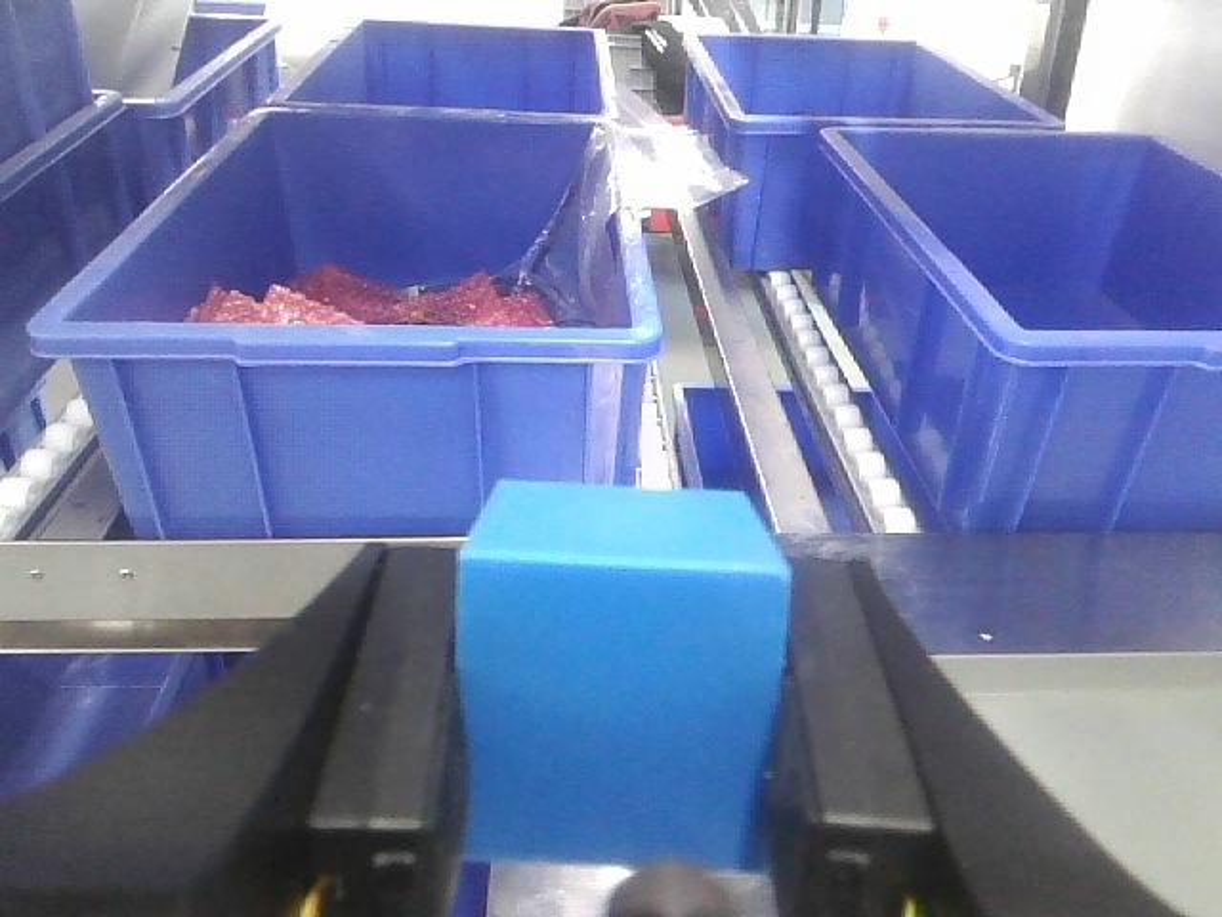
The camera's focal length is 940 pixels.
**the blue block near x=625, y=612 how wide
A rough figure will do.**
Approximately 3 cm

